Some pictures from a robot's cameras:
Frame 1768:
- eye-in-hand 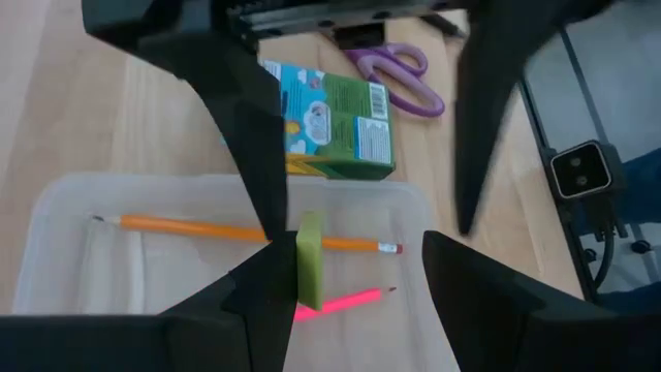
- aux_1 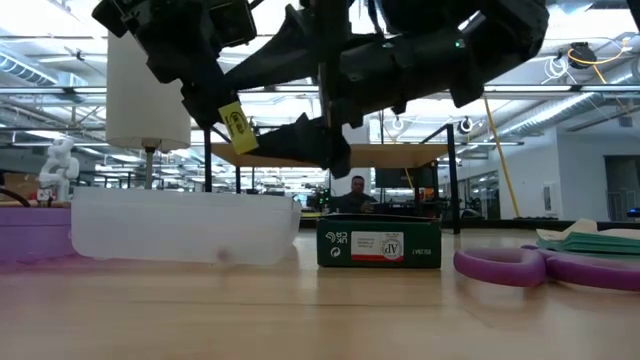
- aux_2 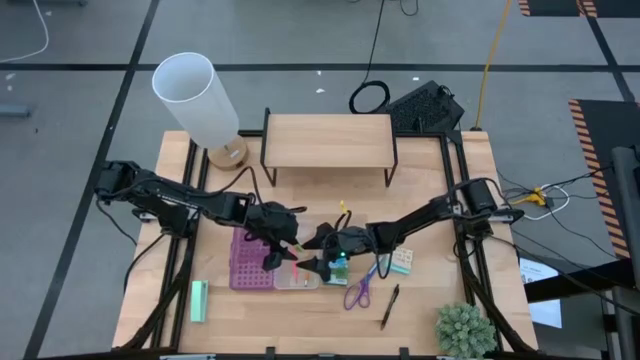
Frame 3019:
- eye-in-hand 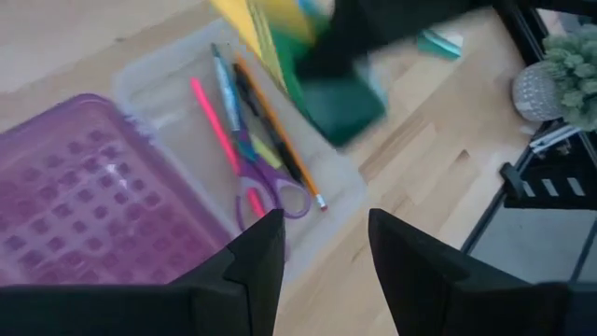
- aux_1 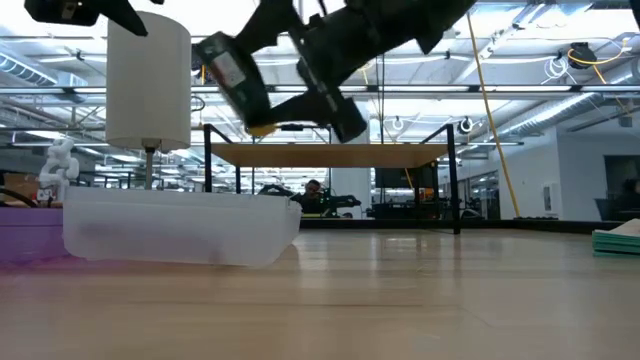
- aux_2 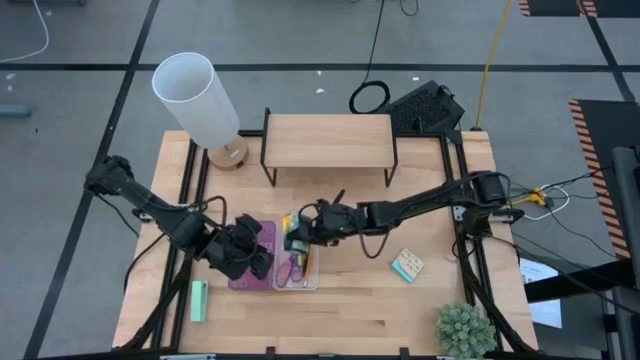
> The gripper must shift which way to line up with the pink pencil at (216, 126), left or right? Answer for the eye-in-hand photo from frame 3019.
Left, as far as I can tell.
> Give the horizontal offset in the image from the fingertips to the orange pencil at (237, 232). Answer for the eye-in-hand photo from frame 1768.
Maybe 69 mm to the left.
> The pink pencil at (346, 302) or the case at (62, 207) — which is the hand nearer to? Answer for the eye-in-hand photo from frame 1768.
The pink pencil is nearest.
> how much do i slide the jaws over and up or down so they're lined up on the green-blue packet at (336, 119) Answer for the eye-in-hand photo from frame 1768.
Roughly 8 mm to the left and 22 mm up.
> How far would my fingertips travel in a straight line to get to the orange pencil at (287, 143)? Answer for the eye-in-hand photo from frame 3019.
The gap is 203 mm.
